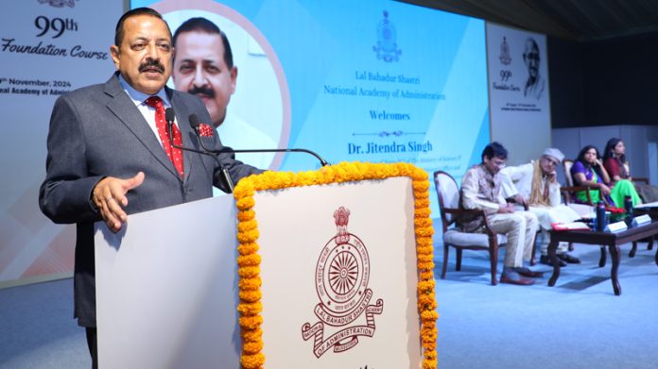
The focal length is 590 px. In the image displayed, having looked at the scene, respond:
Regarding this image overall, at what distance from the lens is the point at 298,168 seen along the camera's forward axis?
253 inches

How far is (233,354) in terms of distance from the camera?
111 cm

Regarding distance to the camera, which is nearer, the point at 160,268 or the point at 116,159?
the point at 160,268

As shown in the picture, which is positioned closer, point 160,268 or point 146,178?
point 160,268

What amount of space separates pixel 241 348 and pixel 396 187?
1.72 ft

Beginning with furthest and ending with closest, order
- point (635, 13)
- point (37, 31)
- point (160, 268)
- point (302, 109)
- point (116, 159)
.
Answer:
point (635, 13) → point (302, 109) → point (37, 31) → point (116, 159) → point (160, 268)

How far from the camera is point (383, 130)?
7.38 metres

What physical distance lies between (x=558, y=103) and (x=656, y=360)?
9974 millimetres

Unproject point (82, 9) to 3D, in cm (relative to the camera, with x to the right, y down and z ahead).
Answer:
(-220, -156, 527)

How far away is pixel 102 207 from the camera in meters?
1.08

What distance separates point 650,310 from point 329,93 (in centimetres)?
406

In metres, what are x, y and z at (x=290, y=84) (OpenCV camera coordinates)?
(-0.41, -1.09, 6.39)

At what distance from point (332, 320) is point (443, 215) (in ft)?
13.5

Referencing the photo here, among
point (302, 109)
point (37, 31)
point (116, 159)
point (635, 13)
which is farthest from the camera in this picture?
point (635, 13)

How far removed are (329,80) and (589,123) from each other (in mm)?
8264

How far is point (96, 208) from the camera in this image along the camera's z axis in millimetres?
1126

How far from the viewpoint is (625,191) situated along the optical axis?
21.4 feet

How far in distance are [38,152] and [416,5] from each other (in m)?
5.06

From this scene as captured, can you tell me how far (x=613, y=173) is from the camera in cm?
692

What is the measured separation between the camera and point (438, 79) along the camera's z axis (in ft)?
26.8

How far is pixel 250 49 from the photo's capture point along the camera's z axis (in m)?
5.98

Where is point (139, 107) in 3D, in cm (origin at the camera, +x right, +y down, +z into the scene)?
(-45, -18, 141)

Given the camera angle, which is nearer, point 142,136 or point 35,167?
point 142,136
